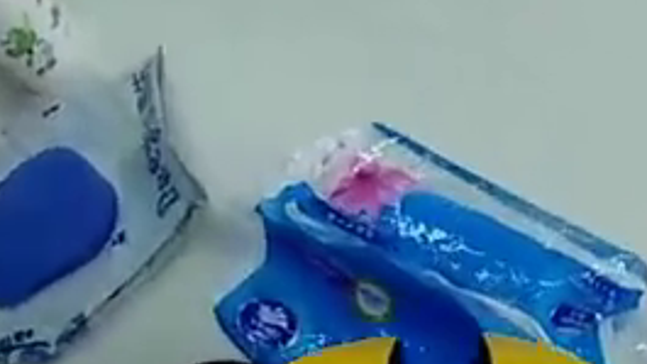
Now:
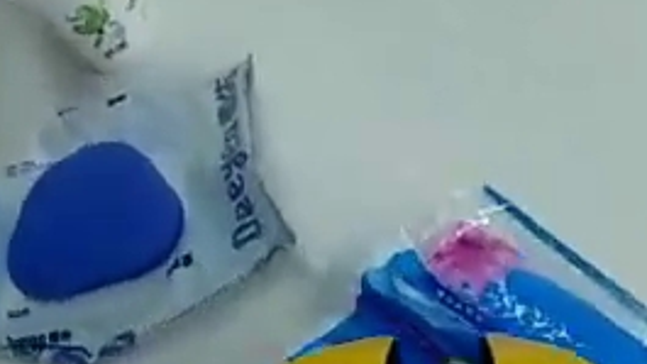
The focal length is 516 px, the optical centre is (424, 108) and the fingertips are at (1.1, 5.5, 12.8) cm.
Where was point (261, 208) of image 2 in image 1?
[176, 174]
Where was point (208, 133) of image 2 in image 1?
[131, 122]
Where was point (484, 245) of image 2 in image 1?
[380, 176]
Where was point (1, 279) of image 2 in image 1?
out of view
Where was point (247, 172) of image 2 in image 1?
[162, 145]
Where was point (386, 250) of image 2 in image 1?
[280, 185]
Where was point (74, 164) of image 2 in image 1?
[20, 176]
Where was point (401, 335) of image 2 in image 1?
[307, 265]
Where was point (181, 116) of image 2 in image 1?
[108, 113]
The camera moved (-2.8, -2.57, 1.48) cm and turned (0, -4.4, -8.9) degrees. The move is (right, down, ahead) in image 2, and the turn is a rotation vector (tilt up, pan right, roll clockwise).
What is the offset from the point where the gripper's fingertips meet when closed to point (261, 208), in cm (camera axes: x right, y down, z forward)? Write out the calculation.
Same point in image 1: (176, 174)
Lens distortion: noticeable, but triangulation still works here
Corrected for the turn = (176, 174) rotated by (0, 4.4, 8.9) degrees = (216, 137)
Disparity in y = 137 - 208 = -71 px
Pixels from centre = 137 - 108 = 29 px
Depth = (focal length * move down - pixels from centre * move ahead) / disparity = (516 * (-2.57) - 29 * 1.48) / (-71) = (-1326.12 - 42.92) / (-71) = -1369.04 / (-71) = 19.3 cm
Right of the camera: about -6.4 cm
Down from the camera: about 3.9 cm
Offset = (right, down, depth) - fingertips = (-6.4, 3.9, 19.3) - (1.1, 5.5, 12.8) = (-7.5, -1.6, 6.5) cm
Is that point where the fingertips would close? no
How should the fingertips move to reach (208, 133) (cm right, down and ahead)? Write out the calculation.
Same point in image 1: (131, 122)
Lens distortion: too large to triangulate
Estimated depth: about 22.1 cm
Right of the camera: about -9.9 cm
Down from the camera: about 1.1 cm
Offset = (right, down, depth) - fingertips = (-9.9, 1.1, 22.1) - (1.1, 5.5, 12.8) = (-11.0, -4.4, 9.3) cm
Is that point where the fingertips would close? no
